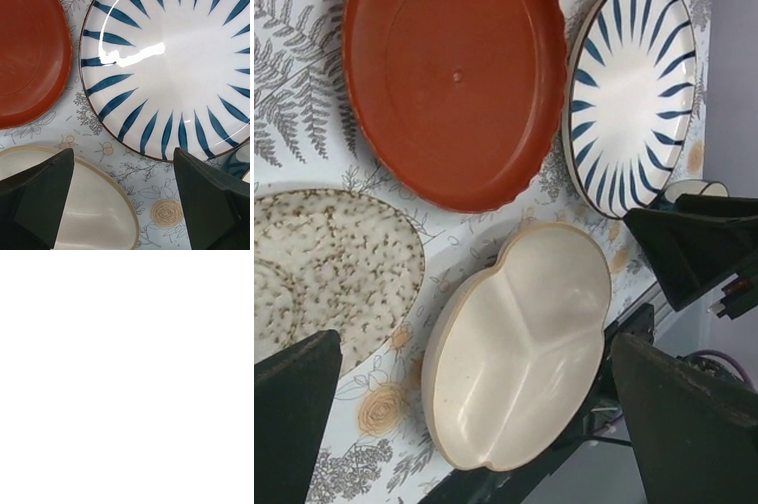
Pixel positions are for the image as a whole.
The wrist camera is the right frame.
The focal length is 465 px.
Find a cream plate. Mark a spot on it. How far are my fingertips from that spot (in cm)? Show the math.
Where the fingertips would meet: at (475, 343), depth ≈ 14.9 cm
Cream plate: at (518, 343), depth ≈ 36.1 cm
Forward = object depth − fingertip depth = 36.1 − 14.9 = 21.2 cm
Right of the fingertips ≈ 3.2 cm
Down from the fingertips ≈ 2.5 cm
Straight-line distance = √(forward² + right² + down²) = √(21.2² + 3.2² + 2.5²) = 21.6 cm
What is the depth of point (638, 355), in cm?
12.7
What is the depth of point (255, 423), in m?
0.095
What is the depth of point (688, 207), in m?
0.366
